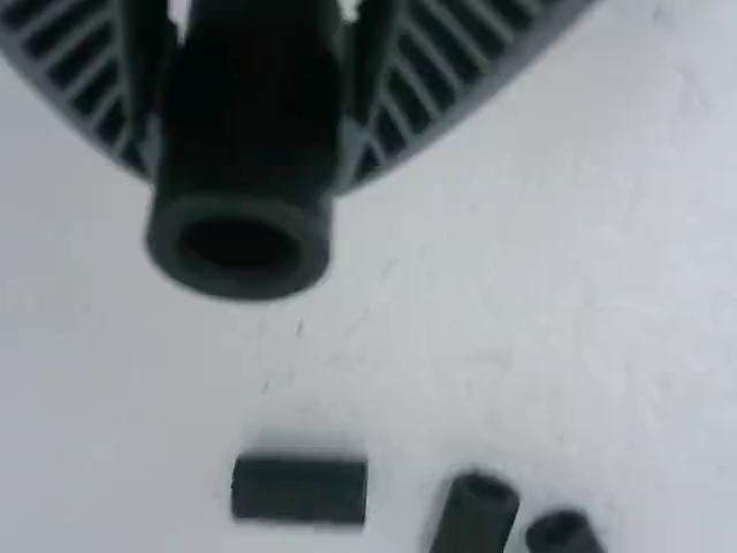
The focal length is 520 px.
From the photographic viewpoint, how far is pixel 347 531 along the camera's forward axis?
226 millimetres

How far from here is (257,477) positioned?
0.755ft

